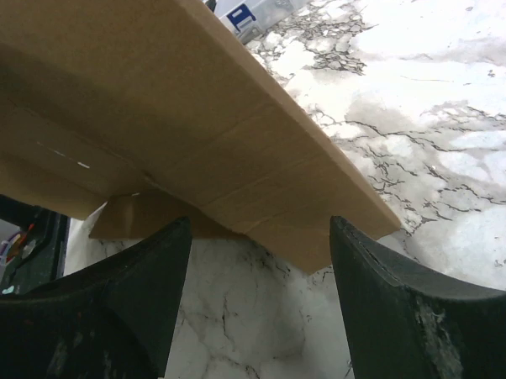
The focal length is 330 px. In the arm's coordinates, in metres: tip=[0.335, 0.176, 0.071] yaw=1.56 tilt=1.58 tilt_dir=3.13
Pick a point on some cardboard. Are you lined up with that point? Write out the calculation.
Cardboard: at (131, 95)
Spot straight below the gripper: (258, 222)
Gap right in the picture ≈ 0.005 m (as if seen from straight overhead; perspective puts the point's pixel left of the landing spot)
Gap up in the picture ≈ 0.004 m
Picture right, in the arm's axes = (cos(yaw), sin(yaw)) = (cos(1.56), sin(1.56)) = (0.011, 1.000)
Picture up, in the arm's axes = (-sin(yaw), cos(yaw)) = (-1.000, 0.011)
Move = gap right * picture right + gap up * picture up = 0.005 * (0.011, 1.000) + 0.004 * (-1.000, 0.011) = (-0.004, 0.005) m
Target = tip + move = (0.335, 0.176) + (-0.004, 0.005) = (0.331, 0.181) m
Distance to move = sqrt((-0.004)^2 + 0.005^2) = 0.006 m
Lined up (within 0.02 m)? 0.006 < 0.02, so yes
